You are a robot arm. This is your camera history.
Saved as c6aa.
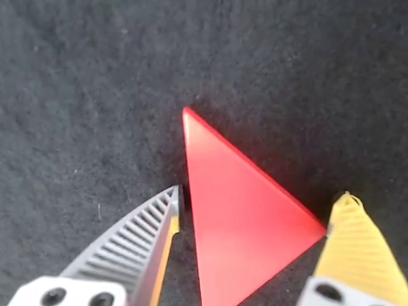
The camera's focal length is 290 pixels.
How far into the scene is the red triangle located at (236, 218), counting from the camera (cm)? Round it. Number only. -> 14
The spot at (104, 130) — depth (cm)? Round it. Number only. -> 14
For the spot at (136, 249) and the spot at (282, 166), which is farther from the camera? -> spot at (282, 166)
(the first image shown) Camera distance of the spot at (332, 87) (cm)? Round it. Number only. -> 13
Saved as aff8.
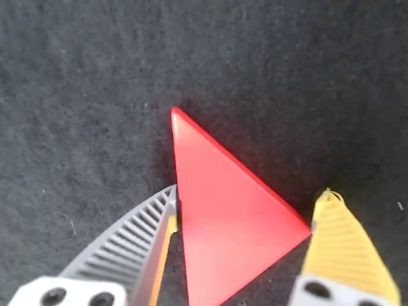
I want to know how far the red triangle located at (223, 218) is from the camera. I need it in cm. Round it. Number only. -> 13
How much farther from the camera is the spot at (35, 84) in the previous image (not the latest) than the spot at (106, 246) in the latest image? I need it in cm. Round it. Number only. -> 4
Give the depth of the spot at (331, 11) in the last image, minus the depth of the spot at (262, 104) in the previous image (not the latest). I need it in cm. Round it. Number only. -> -3
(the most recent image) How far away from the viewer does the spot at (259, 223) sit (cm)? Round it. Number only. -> 13
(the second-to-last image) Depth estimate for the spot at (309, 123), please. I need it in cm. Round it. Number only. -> 13
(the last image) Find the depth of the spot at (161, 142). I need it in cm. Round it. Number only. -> 13
